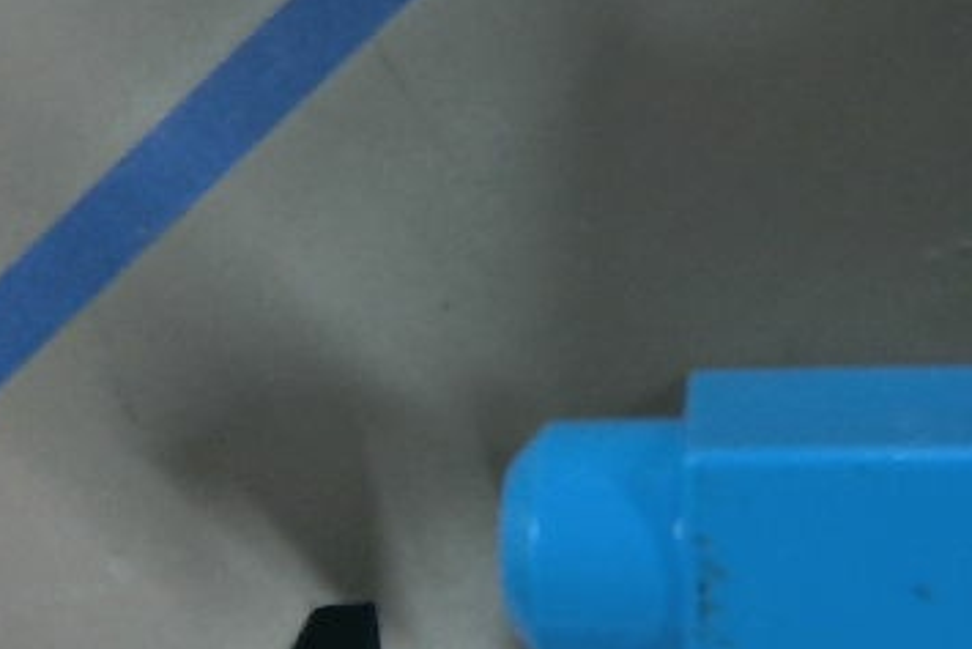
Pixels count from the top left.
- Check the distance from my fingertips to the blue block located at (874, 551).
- The Euclidean distance from the gripper fingertips to the blue block located at (874, 551) is 4cm.
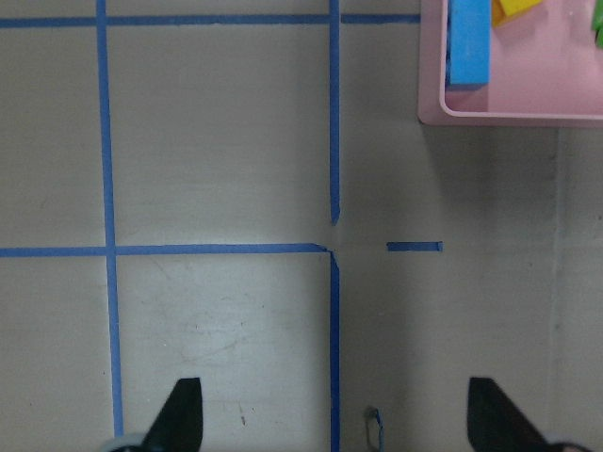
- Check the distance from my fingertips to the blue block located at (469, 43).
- The Euclidean distance from the gripper fingertips to the blue block located at (469, 43) is 38cm.
